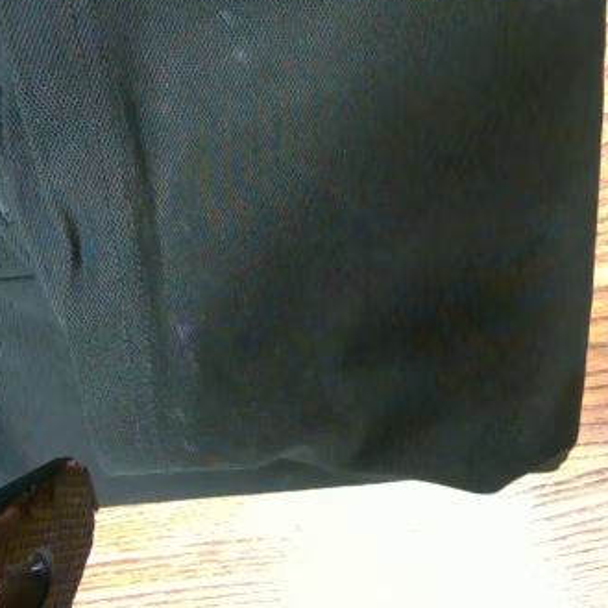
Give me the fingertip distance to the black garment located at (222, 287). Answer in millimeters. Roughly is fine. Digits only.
79

